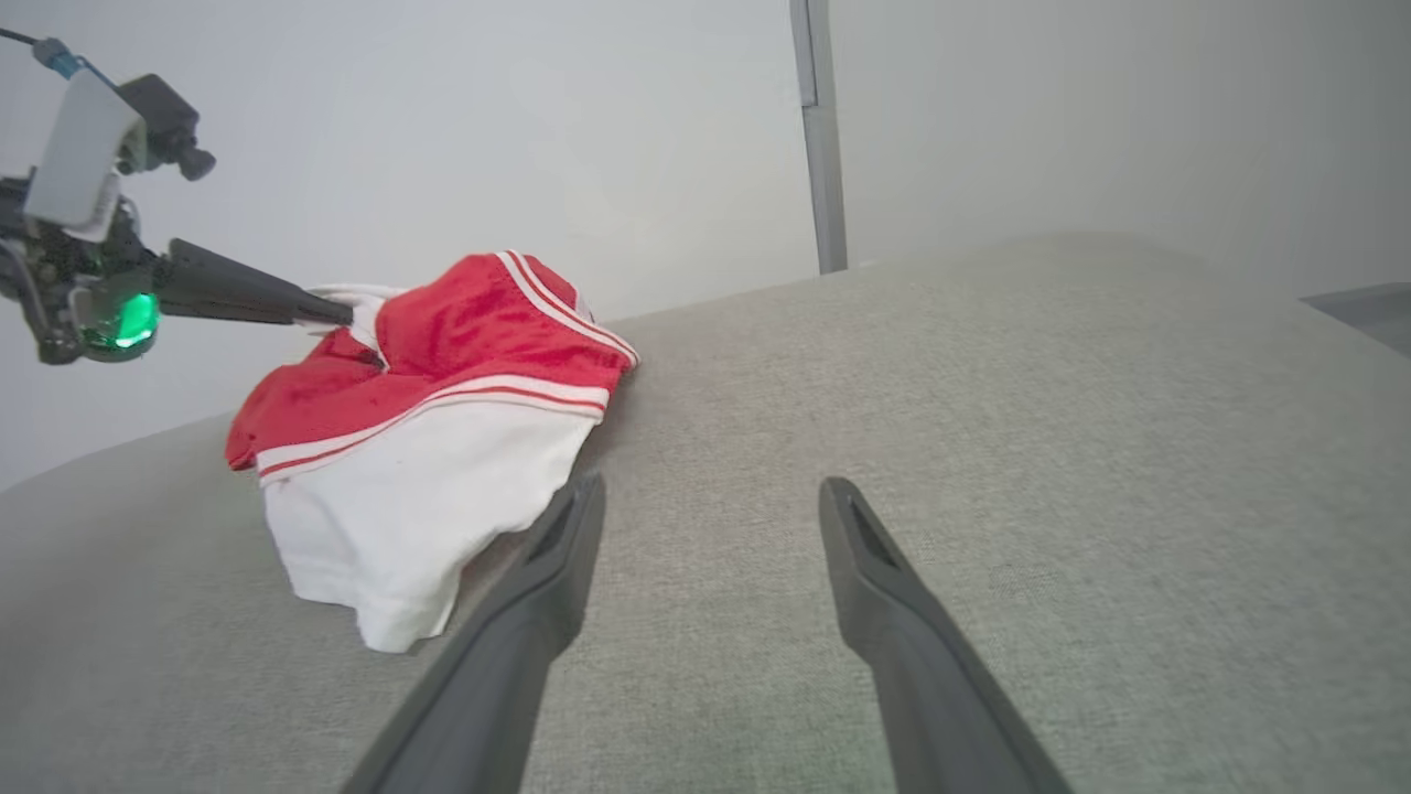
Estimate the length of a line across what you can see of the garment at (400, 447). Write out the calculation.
Real size ≈ 19.5 cm
Opposite edges: (295, 593), (536, 259)
Size in pixels = √((536 − 295)² + (593 − 259)²) = 412 px
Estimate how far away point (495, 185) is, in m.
0.552
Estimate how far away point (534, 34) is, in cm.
48.7
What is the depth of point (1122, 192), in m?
0.586
